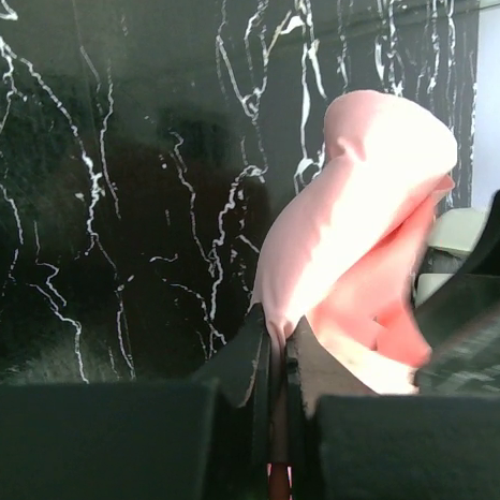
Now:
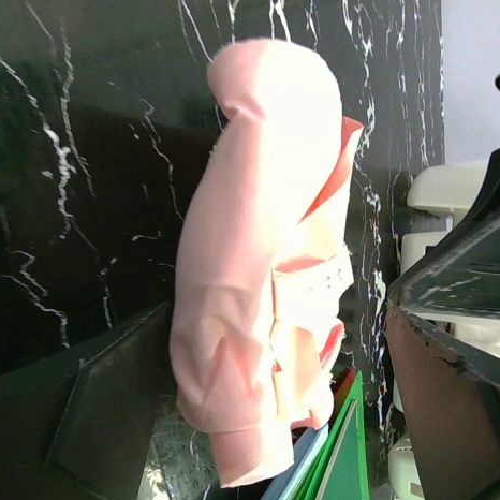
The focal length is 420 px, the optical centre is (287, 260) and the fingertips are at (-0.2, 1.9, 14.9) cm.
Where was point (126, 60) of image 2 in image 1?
[161, 96]
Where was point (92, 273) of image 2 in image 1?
[110, 288]
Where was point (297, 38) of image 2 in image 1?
[327, 81]
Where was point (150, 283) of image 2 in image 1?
[162, 302]
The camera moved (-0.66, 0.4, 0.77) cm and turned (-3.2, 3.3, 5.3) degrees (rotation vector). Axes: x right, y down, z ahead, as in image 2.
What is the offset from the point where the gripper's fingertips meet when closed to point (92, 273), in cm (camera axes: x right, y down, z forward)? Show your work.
In image 1: (110, 288)
Lens distortion: small
With the camera's turn undone = (110, 288) rotated by (3.2, -3.3, -5.3) degrees = (84, 283)
Shift in y = 283 - 273 = 10 px
Pixels from centre = 283 - 260 = 23 px
Depth = (focal length * move down - pixels from centre * move ahead) / shift = (420 * 0.4 - 23 * 0.77) / 10 = (168 - 17.71) / 10 = 150.29 / 10 = 15.0 cm
Right of the camera = (x - centre x) * depth / focal length = (92 - 287) * 15.0 / 420 = -7.0 cm
Down from the camera = (y - centre y) * depth / focal length = (273 - 260) * 15.0 / 420 = 0.5 cm
Offset = (right, down, depth) - fingertips = (-7.0, 0.5, 15.0) - (-0.2, 1.9, 14.9) = (-6.8, -1.4, 0.1) cm
If I closed now, would that point be between the fingertips? no
